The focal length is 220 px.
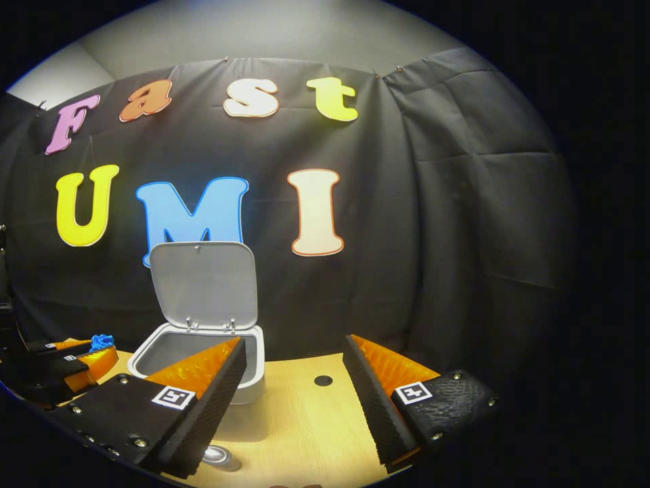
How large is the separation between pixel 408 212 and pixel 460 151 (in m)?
0.34

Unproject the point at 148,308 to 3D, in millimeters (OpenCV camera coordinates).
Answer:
(-538, 230, 480)

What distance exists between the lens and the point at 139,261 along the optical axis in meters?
0.47

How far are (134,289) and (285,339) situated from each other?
20.86 inches

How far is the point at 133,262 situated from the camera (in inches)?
18.07

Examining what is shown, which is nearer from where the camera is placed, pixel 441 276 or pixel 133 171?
pixel 133 171

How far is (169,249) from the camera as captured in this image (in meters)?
0.29

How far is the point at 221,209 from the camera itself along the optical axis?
0.56 metres

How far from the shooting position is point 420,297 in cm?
73.5

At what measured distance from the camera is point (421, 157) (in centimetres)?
72.1

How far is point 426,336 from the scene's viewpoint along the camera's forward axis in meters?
0.68

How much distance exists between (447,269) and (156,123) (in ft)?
3.67

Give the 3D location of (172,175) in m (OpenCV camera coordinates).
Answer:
(-0.434, -0.233, 0.490)

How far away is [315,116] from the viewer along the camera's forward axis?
25.05 inches

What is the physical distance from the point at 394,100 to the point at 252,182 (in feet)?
2.58

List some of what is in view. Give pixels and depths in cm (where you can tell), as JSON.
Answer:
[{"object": "pop can", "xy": [219, 455]}, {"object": "counter", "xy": [298, 433]}, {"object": "lid", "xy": [204, 284], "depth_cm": 33.3}, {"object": "crumpled paper", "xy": [101, 341]}, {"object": "garbage bin", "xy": [254, 386], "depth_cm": 20.7}]

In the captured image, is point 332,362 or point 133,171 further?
point 332,362

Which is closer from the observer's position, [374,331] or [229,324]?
[229,324]
